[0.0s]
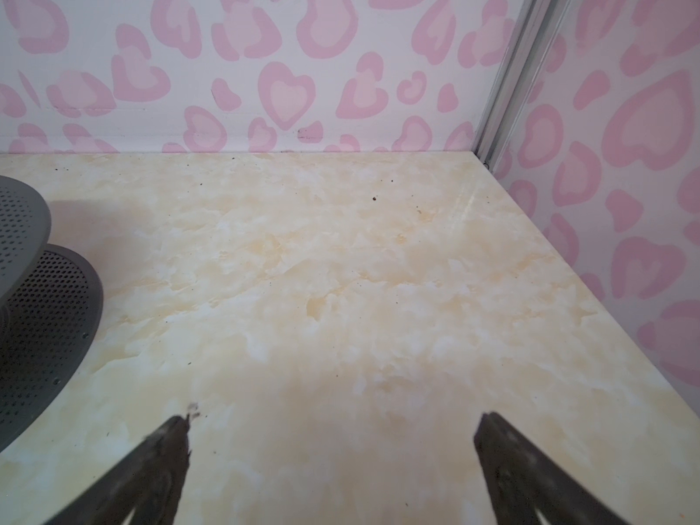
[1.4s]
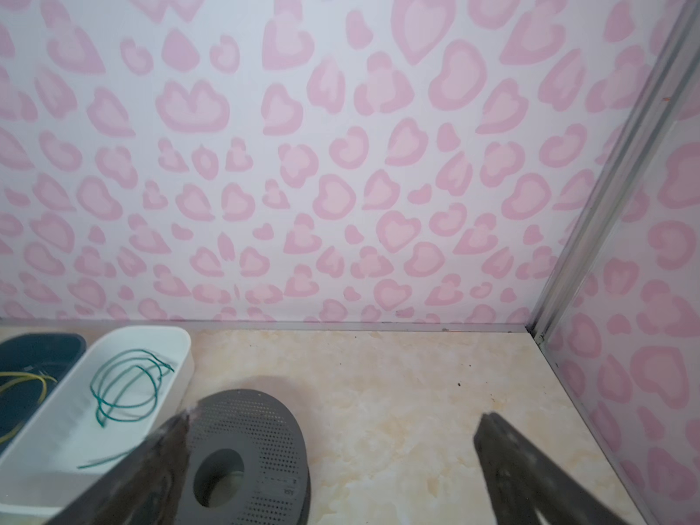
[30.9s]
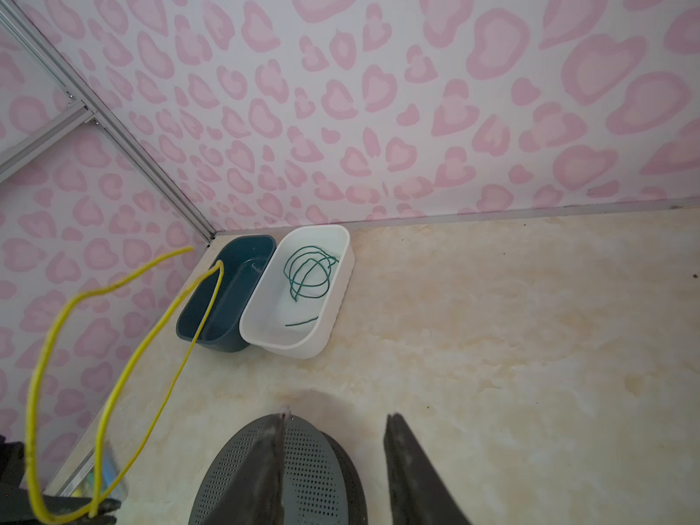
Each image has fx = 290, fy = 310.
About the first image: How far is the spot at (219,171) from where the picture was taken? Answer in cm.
34.8 centimetres

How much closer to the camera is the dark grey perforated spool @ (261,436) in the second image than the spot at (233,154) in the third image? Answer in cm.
28.7 centimetres

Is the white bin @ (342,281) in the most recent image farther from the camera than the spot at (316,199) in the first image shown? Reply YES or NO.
YES

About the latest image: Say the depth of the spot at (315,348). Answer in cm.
46.3 centimetres

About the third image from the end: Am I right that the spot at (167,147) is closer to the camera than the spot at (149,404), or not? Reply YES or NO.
NO

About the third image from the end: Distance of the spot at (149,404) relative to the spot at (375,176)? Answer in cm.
30.9 centimetres

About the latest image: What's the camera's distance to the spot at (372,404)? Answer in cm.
40.9 centimetres

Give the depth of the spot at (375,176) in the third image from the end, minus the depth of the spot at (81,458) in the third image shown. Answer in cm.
-15.9 centimetres

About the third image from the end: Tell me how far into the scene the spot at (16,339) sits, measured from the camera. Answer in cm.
18.5 centimetres

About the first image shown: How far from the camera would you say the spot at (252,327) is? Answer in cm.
21.3 centimetres

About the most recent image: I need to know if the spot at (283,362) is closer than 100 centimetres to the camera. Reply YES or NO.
YES

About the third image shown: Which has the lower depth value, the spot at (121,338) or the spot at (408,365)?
the spot at (408,365)

